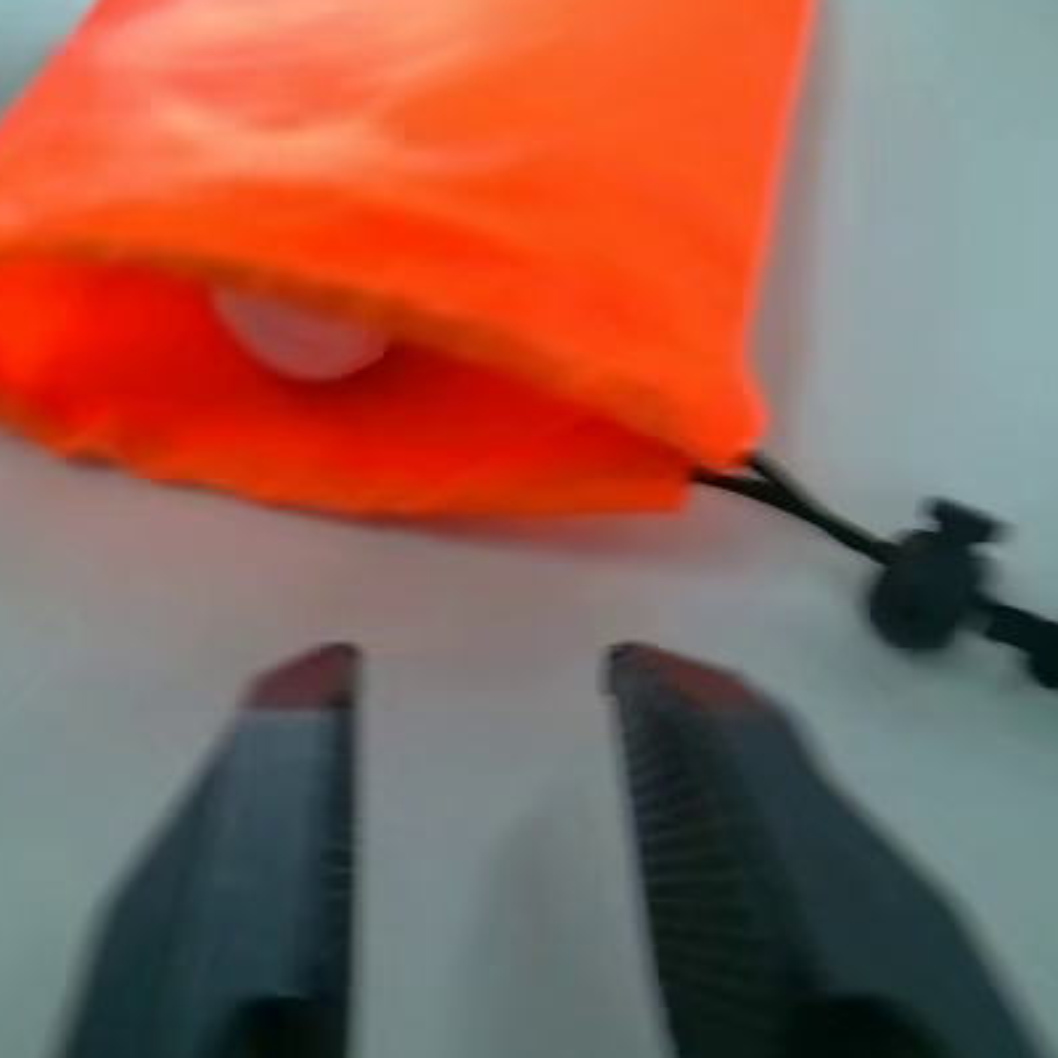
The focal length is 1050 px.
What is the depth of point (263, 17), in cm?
19.0
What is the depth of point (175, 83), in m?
0.173
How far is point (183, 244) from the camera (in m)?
0.134
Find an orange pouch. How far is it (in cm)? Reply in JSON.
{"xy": [432, 157], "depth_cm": 15.0}
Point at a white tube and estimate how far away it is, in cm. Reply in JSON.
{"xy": [302, 331], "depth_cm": 15.1}
